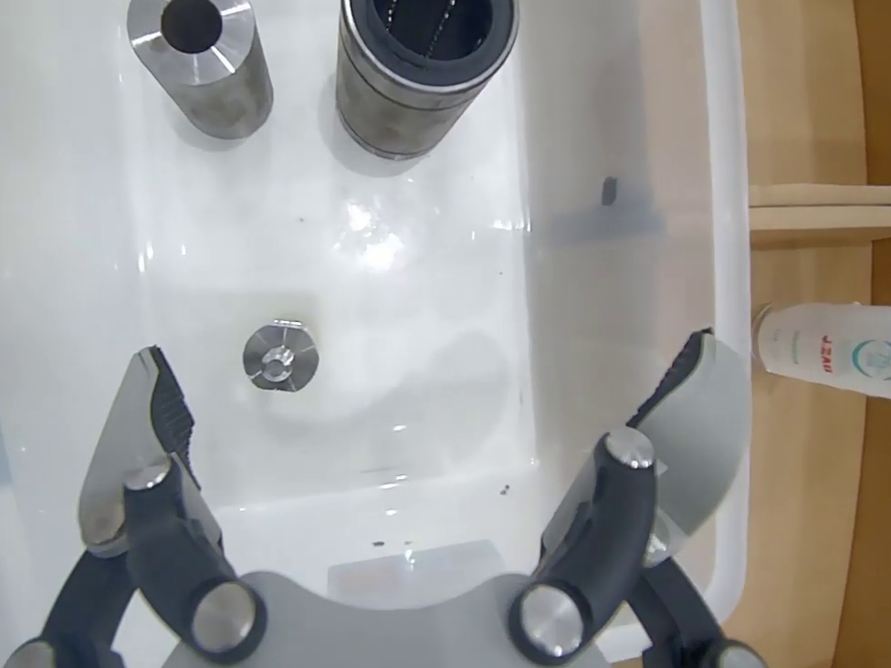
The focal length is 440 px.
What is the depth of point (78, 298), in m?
0.175
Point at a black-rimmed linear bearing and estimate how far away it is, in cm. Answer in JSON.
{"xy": [423, 36], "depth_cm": 15.3}
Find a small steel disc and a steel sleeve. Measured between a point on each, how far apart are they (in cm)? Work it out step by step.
Small steel disc: at (279, 356), depth ~ 14.0 cm
Steel sleeve: at (198, 50), depth ~ 13.5 cm
Difference in the image plane ~ 10.0 cm
Depth difference = 14.0 - 13.5 = 0.5 cm
Distance = sqrt(difference in the image plane**2 + depth difference**2) = sqrt(10.0**2 + 0.5**2) = 10.0 cm
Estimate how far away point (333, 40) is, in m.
0.183
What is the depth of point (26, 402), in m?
0.176
